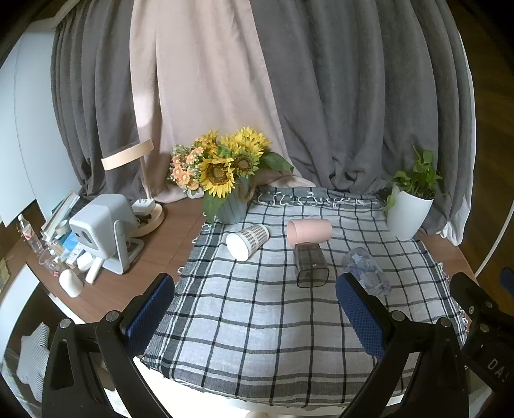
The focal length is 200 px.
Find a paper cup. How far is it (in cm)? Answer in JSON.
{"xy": [243, 243], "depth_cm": 44.2}
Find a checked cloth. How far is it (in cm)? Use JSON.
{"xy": [238, 331], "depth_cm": 32.4}
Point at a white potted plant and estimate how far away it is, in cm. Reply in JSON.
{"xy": [409, 202], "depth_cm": 40.6}
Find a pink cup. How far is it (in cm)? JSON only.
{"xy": [314, 231], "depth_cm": 46.7}
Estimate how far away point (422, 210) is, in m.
0.397
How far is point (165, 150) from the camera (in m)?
0.695
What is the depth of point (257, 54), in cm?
46.2
